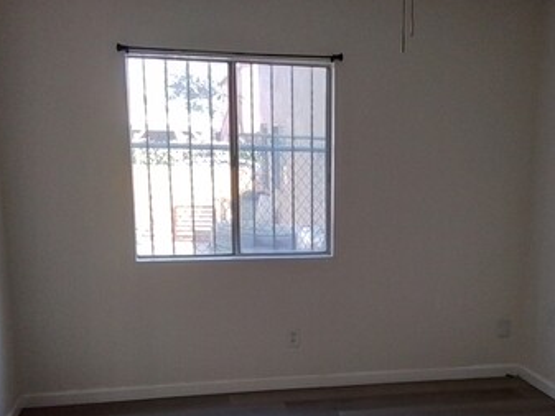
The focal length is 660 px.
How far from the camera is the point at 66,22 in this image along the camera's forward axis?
3.73m

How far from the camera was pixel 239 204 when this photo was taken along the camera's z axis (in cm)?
399

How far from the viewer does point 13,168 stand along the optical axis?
375cm

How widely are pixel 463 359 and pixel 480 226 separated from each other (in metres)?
0.89

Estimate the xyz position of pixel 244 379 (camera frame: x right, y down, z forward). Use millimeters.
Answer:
(-201, 1050, 4009)

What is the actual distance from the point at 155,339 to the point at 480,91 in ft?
8.07

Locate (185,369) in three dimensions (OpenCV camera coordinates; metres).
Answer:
(-0.55, 0.97, 3.96)

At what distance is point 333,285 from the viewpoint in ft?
13.2

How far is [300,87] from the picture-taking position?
13.2 feet

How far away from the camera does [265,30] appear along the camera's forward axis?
3866 mm

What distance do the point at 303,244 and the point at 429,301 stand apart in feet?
2.89

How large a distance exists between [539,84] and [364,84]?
1109 millimetres

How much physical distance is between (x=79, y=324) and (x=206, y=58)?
5.45 feet

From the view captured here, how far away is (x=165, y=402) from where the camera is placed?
3.88m

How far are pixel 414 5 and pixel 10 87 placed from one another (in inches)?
89.1

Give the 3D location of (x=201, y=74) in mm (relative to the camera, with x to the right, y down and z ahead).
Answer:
(-414, -740, 3916)

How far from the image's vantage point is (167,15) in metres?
3.80

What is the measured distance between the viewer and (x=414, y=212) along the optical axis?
13.3ft
